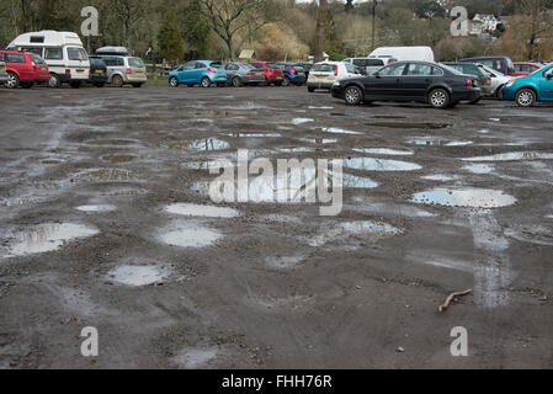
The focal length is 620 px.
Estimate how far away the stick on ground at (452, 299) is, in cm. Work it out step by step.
Edge pixels: (437, 311), (471, 289)
True span ≈ 30.1 cm
Span in pixels = √((471 − 437)² + (311 − 289)²) = 40 px
Distance = focal length × true span ÷ span in pixels = 620 × 30.1 ÷ 40 = 466.6 cm
